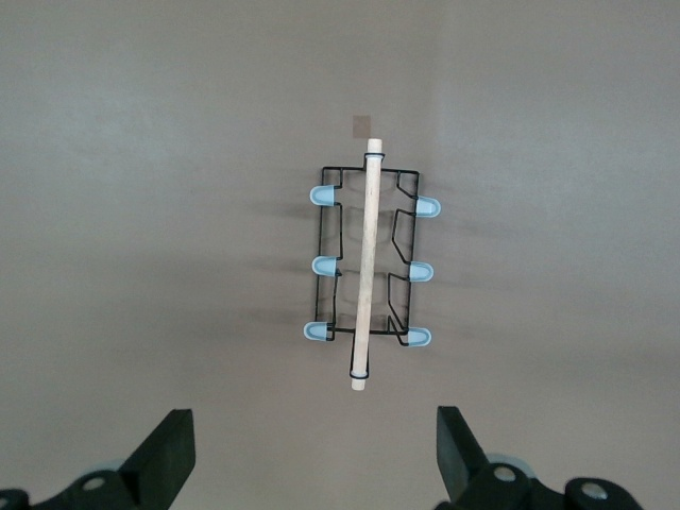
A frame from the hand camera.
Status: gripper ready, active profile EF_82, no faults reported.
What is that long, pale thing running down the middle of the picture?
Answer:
It looks like a plain, straight rod held in a frame.
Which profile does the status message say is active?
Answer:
The active profile is EF_82.
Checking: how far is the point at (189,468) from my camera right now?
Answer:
The depth is 0.148 meters.
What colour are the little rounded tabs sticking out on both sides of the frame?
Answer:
Light blue
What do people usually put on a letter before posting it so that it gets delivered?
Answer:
An address and a stamp
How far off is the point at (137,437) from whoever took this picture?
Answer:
Roughly 0.626 meters.
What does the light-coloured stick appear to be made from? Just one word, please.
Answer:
Wood
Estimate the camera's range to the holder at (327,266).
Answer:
That's 0.525 meters.
